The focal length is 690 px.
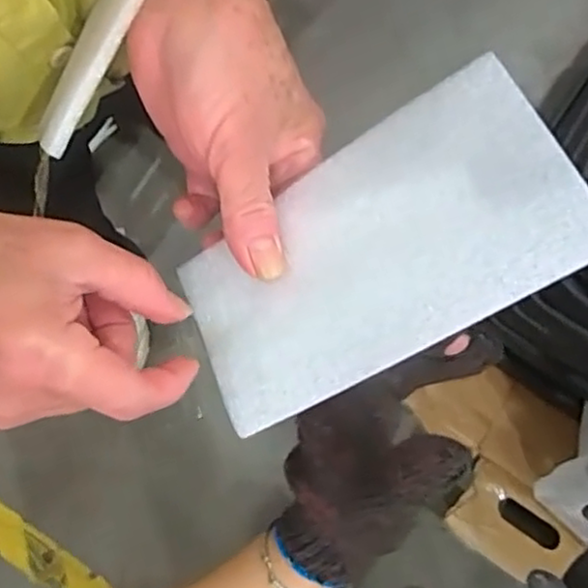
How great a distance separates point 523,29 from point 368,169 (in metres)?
1.331

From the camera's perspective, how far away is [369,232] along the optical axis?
0.251 metres

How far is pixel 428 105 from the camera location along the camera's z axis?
252mm

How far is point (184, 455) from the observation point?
3.513ft

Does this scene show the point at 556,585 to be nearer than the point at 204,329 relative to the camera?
No

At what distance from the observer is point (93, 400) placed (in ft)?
0.744

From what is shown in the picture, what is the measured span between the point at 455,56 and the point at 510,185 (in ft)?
4.221

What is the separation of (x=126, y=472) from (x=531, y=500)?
0.586 m

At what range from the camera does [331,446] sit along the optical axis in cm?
32.4

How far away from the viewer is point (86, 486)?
3.367ft

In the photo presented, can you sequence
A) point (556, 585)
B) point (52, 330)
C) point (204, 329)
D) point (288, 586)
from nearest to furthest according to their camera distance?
point (52, 330)
point (204, 329)
point (288, 586)
point (556, 585)

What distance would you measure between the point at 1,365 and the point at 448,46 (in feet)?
4.492

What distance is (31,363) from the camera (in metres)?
0.212

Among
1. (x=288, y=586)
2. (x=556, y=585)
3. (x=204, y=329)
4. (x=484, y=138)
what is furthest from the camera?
(x=556, y=585)

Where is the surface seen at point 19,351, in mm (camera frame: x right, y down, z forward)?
(-88, 18, 212)

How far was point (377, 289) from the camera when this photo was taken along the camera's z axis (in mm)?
246

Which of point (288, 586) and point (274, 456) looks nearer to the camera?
point (288, 586)

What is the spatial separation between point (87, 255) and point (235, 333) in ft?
0.215

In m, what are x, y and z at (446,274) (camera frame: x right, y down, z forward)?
(0.049, -0.006, 0.237)

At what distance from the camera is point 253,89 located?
9.77 inches

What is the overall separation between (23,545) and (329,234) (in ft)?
3.129

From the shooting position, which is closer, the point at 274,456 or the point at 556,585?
the point at 556,585

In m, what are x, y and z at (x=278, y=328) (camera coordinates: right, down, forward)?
(-0.007, 0.013, 0.261)
